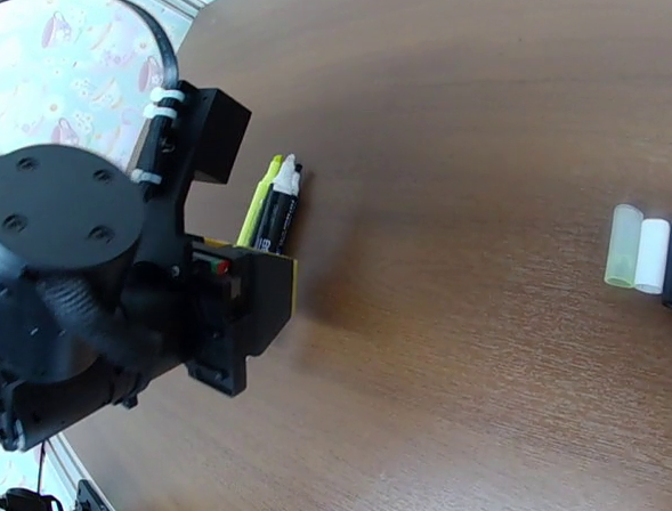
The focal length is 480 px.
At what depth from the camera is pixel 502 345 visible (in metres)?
0.225

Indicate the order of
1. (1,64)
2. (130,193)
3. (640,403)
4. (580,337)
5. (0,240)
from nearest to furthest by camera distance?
(0,240) → (130,193) → (640,403) → (580,337) → (1,64)

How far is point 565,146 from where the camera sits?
23.2cm

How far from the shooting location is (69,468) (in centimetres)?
53.6

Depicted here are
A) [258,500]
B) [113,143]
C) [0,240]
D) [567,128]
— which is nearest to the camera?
[0,240]

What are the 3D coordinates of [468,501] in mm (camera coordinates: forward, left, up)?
(207, -65, -119)

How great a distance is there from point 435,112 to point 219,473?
30.0 centimetres

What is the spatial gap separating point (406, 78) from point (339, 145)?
0.232 feet

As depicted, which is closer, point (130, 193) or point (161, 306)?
point (130, 193)

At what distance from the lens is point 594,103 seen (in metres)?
0.226

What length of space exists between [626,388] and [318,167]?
0.259m

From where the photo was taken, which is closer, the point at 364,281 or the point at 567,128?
the point at 567,128

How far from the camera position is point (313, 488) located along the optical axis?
27.0 centimetres

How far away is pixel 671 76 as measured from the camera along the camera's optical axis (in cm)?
19.7

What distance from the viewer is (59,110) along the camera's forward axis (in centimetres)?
61.4

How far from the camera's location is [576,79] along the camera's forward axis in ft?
0.778

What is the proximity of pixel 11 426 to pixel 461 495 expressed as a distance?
21.0cm

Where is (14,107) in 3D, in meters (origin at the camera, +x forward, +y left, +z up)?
(0.560, 0.475, 0.234)

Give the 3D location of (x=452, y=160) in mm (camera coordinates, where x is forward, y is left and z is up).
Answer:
(279, -69, 58)

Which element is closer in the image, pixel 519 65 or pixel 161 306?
pixel 161 306

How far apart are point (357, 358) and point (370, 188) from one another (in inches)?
4.35

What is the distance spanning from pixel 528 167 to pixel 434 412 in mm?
141

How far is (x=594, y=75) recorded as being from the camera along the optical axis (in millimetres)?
230
